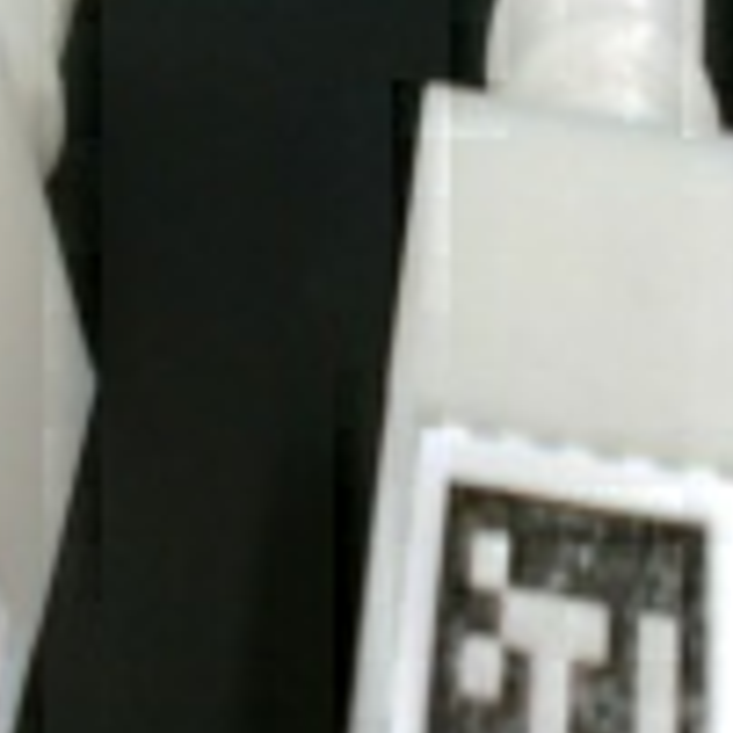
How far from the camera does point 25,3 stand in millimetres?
120

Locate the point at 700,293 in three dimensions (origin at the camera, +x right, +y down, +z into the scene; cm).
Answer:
(2.6, -0.3, 8.8)

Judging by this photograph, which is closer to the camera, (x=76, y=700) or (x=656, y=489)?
(x=656, y=489)

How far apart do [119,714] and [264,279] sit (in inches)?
1.26

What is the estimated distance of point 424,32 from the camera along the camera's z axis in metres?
0.14

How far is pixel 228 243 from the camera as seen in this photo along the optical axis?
5.21 inches

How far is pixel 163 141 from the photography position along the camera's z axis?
0.453 ft

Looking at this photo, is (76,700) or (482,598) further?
(76,700)

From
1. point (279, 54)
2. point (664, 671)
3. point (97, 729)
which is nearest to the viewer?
point (664, 671)

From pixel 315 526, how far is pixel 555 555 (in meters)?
0.04

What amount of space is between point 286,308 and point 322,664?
0.03 metres

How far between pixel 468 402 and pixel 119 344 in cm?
5.5

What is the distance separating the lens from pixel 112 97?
0.463 feet

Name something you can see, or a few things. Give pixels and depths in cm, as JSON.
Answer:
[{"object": "leg", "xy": [584, 562], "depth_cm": 8.0}]

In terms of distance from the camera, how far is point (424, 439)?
8.4 centimetres

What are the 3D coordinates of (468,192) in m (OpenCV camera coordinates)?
(0.008, -0.008, 0.092)

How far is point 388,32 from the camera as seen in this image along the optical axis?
0.14 meters

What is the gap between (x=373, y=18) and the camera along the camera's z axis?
0.469 ft
